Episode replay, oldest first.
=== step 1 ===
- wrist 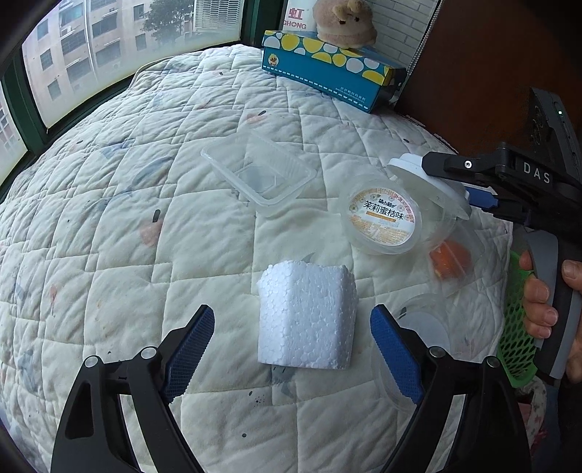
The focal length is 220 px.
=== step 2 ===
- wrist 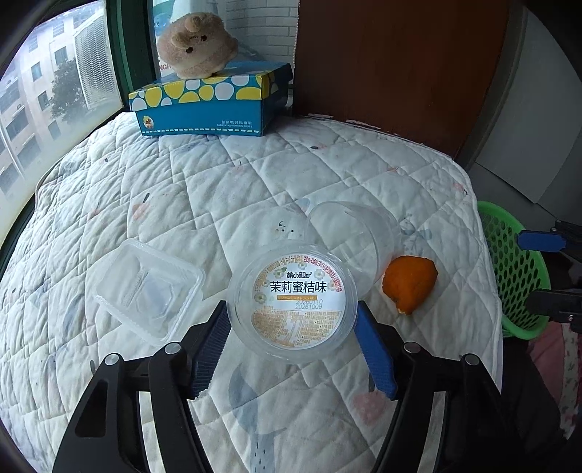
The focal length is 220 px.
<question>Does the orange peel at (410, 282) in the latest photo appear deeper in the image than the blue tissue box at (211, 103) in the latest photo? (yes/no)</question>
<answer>No.</answer>
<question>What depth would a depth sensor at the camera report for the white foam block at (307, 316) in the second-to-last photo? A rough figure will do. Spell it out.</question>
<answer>Twelve centimetres.</answer>
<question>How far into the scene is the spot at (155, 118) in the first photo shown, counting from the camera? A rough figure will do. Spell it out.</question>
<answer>Twenty-three centimetres.</answer>
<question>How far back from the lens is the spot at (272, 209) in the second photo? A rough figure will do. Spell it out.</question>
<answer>Twenty centimetres.</answer>
